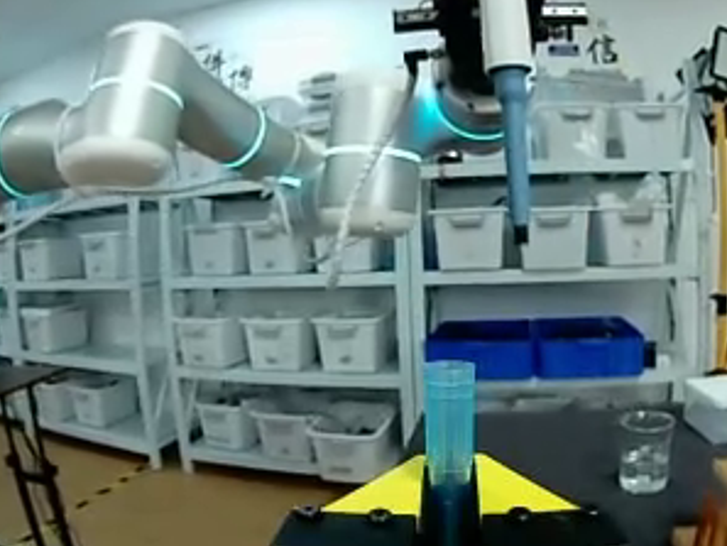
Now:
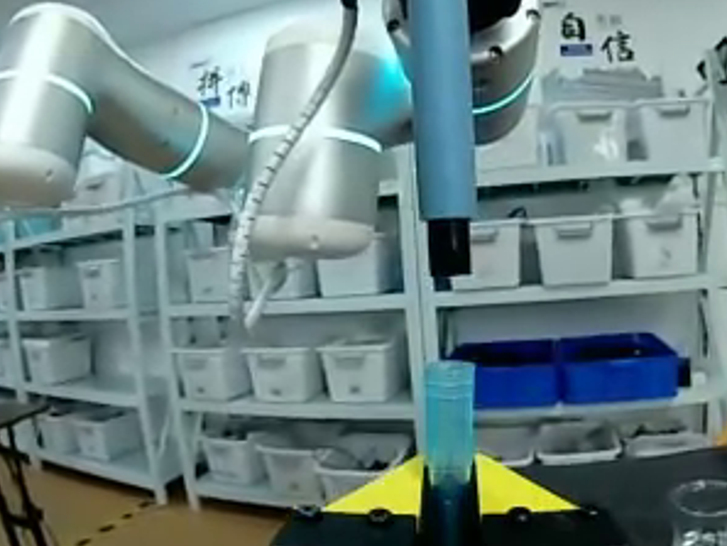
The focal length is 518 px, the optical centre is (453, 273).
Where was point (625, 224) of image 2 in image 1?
[601, 215]
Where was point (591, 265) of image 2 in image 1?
[567, 252]
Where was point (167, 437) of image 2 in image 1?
[163, 403]
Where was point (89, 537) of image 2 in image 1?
[87, 499]
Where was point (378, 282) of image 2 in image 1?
[371, 260]
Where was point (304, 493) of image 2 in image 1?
[295, 456]
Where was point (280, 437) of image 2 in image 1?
[273, 403]
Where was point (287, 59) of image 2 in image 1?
[356, 96]
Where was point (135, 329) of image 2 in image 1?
[137, 299]
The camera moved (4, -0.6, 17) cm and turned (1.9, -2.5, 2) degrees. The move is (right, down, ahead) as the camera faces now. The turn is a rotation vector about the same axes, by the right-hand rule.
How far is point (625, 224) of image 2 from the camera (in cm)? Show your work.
In image 1: (601, 215)
Lens distortion: too large to triangulate
Depth ≈ 171.1 cm
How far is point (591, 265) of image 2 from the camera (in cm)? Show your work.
In image 1: (567, 252)
Lens distortion: small
Without the rotation = (567, 252) rotated by (-1.9, 2.5, -2) degrees = (590, 265)
Shift in x = 590 − 591 = -1 px, too small to triangulate
Depth ≈ 171.4 cm
